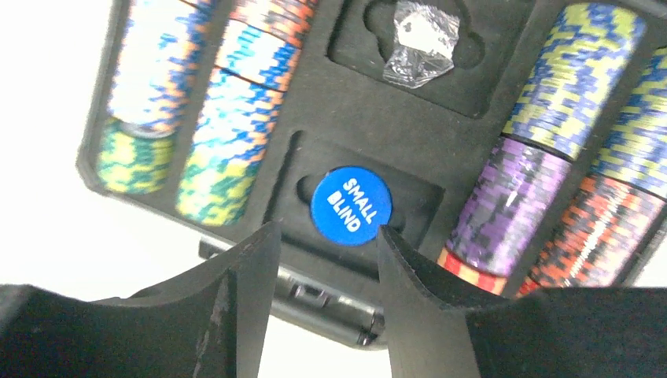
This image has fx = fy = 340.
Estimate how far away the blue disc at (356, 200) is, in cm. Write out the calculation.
Real size ≈ 5.0 cm
Endpoints: (322, 234), (379, 178)
Size in the image = sqrt((379 - 322)^2 + (234 - 178)^2) = 80 px
Depth = focal length * real size / size in the image = 340 * 5.0 / 80 = 21.2 cm
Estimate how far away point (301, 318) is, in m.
0.25
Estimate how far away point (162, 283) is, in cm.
8.2
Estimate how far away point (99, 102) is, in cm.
19.6
